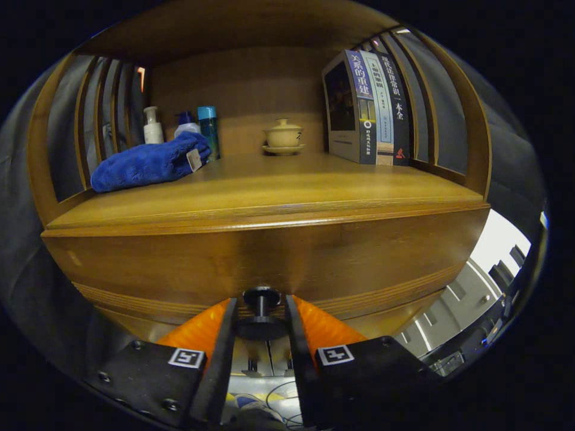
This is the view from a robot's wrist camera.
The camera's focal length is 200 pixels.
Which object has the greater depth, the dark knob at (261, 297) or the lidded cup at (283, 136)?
Farther: the lidded cup
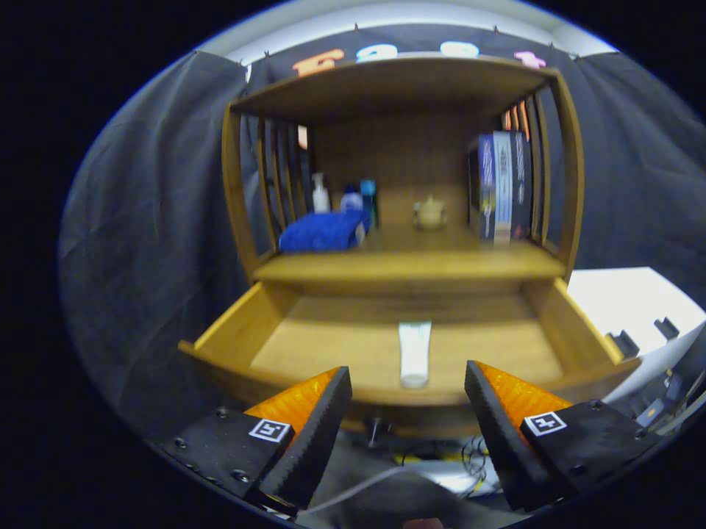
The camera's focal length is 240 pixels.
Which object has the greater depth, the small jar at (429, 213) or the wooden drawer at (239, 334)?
Farther: the small jar
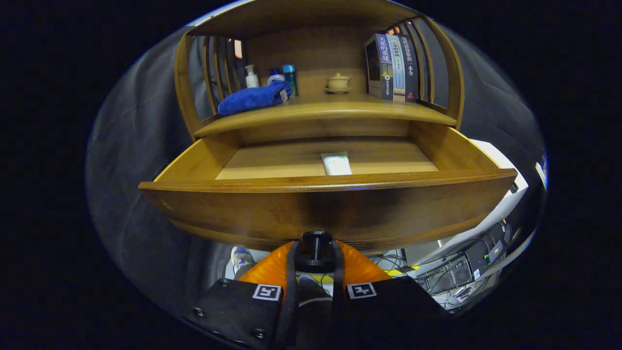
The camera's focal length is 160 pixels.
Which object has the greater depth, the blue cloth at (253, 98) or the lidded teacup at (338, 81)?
Farther: the lidded teacup
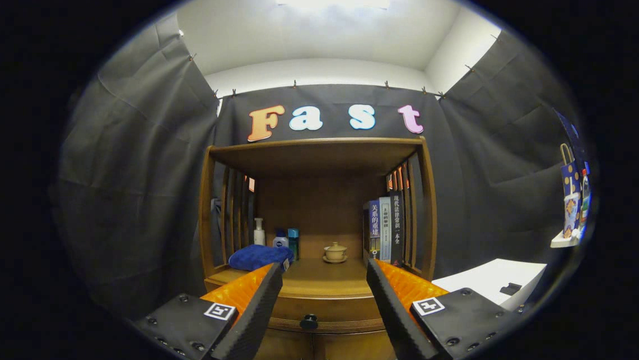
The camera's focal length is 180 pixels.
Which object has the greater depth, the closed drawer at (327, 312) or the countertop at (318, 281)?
Farther: the countertop
